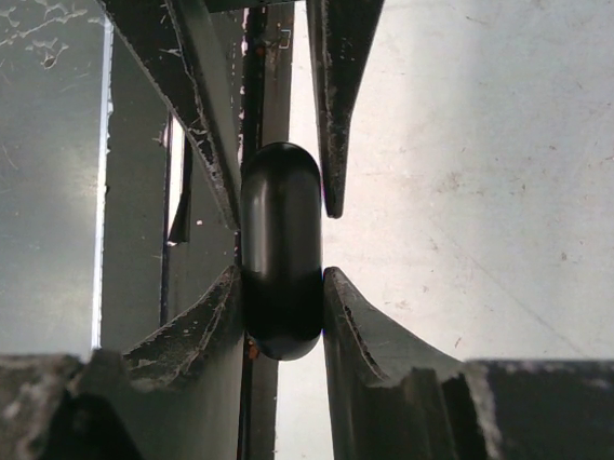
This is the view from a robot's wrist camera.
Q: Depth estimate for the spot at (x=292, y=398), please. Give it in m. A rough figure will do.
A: 0.32 m.
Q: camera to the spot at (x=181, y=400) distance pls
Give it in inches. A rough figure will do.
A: 2 in.
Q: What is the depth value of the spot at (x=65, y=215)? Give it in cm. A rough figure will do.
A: 38 cm.
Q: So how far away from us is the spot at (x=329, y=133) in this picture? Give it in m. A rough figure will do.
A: 0.13 m.
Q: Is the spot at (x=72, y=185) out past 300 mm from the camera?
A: Yes.
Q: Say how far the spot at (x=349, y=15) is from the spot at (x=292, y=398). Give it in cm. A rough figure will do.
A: 26 cm.
